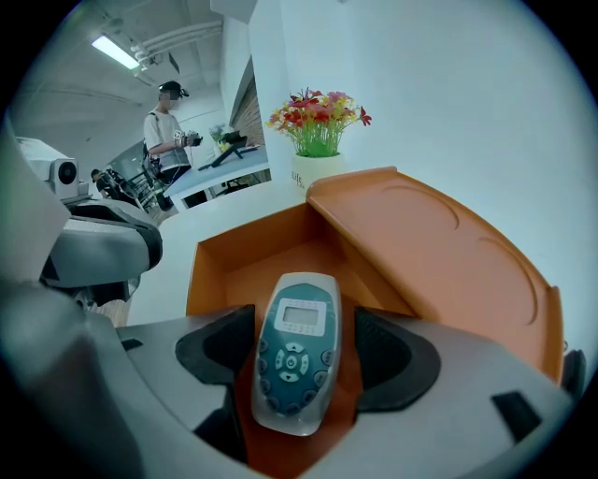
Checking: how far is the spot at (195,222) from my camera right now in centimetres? 26.5 cm
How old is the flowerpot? Can't tell from the photo.
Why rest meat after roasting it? Resting lets the juices settle back into the meat, so less runs out when it's cut.
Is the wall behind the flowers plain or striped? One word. Plain
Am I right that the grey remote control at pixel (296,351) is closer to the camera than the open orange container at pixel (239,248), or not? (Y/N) Y
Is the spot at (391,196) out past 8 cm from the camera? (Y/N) Y
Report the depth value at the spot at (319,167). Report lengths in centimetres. 23.3 cm
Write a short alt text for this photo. A robot gripper holds a remote control over an open orange box, with a pot of colorful flowers behind it.
